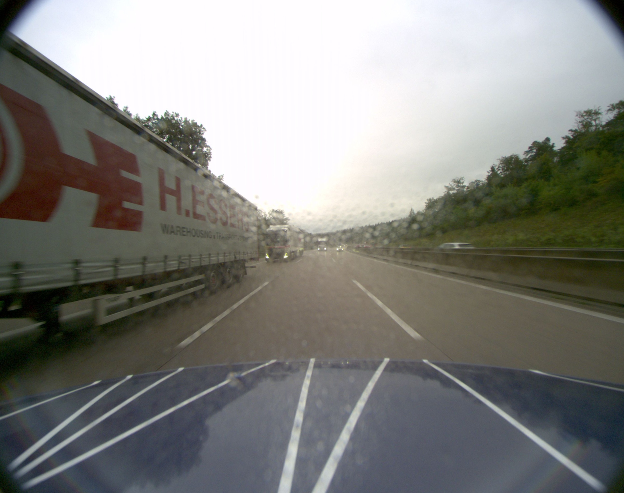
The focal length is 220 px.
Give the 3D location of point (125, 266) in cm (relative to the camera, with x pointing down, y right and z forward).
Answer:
(30, -326, 380)

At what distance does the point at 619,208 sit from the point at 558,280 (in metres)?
35.0

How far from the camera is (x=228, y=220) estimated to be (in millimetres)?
8482

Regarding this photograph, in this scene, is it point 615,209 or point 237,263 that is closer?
point 237,263

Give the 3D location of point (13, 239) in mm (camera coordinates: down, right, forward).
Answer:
(-106, -3307, 2420)

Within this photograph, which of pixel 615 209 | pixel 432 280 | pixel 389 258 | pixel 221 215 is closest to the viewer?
pixel 221 215

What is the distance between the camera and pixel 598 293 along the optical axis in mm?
5293

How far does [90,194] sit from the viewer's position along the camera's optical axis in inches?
129

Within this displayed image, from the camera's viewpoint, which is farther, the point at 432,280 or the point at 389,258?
the point at 389,258

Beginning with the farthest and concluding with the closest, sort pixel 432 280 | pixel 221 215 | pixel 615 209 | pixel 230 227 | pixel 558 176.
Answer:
pixel 558 176, pixel 615 209, pixel 432 280, pixel 230 227, pixel 221 215

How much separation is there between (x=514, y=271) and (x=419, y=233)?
77.2 meters

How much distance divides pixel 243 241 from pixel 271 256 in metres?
12.0

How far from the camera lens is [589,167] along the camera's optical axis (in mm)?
40921

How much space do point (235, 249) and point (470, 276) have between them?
33.3 feet

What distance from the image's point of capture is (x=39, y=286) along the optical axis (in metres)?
2.63

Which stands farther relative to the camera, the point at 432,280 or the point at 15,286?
the point at 432,280

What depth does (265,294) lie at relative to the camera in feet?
25.9

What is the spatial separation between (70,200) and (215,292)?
15.8ft

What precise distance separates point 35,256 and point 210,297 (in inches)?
187

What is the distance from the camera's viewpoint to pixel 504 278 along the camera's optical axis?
26.2 ft

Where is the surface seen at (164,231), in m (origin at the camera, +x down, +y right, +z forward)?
(-0.39, -3.32, 4.89)

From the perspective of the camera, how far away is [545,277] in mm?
6500

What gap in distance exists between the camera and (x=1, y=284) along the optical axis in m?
2.29
